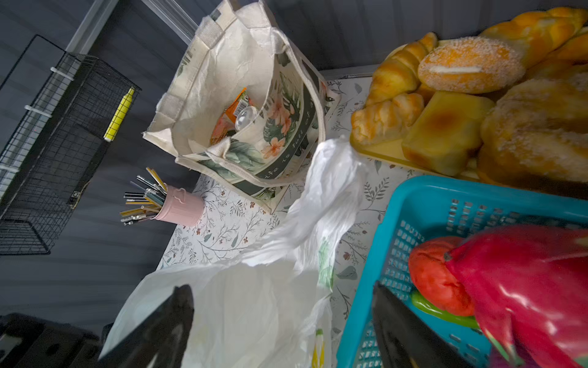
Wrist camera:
1. In which direction and by how much should the end effector translate sideways to align with the cream canvas tote near (229, 79)? Roughly is fine. Spell it out.
left by eleven centimetres
2. Along the tool's pointing axis, how far past the tip is the cream canvas tote near (229, 79)? Roughly is fine. Spell it out.
forty-one centimetres
